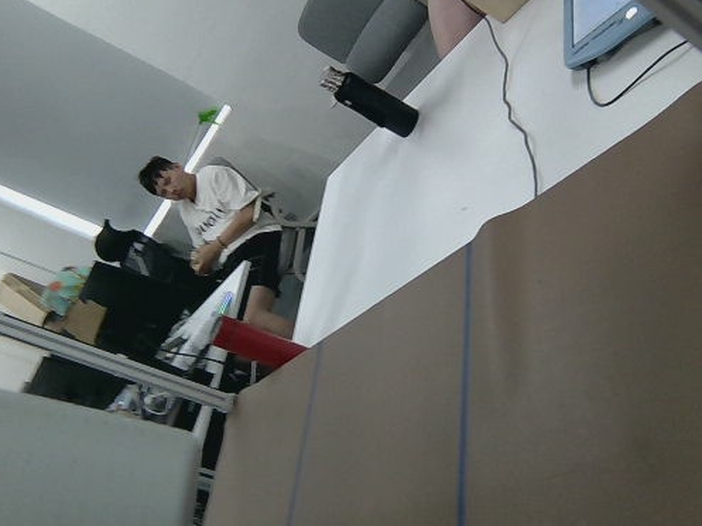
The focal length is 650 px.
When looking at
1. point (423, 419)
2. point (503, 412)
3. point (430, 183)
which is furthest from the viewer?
point (430, 183)

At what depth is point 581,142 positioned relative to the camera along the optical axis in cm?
88.8

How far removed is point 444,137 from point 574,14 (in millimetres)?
370

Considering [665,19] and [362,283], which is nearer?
[665,19]

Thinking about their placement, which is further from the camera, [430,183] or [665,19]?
[430,183]

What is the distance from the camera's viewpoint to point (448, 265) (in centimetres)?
85.9

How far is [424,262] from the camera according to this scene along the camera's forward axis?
114.9cm

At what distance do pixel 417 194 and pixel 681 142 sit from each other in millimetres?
722

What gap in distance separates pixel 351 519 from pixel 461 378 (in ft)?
0.806

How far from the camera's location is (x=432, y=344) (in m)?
0.817

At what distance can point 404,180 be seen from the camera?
1.365m

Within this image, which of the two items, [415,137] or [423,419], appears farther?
[415,137]

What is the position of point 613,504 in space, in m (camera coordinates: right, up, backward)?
(0.200, -0.184, -0.503)

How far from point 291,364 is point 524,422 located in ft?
2.158

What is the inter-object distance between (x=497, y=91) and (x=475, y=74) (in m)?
0.126

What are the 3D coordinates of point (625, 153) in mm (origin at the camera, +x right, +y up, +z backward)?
(272, 109, -640)

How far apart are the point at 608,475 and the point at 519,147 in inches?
24.24

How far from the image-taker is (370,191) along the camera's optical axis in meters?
1.511

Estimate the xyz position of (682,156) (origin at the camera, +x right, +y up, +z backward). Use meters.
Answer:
(0.296, 0.095, -0.572)

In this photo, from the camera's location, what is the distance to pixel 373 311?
1.006 metres

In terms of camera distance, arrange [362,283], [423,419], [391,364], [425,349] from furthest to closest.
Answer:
[362,283], [391,364], [425,349], [423,419]

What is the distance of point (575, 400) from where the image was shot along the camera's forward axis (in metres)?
0.576

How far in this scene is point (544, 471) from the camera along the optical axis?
577 millimetres
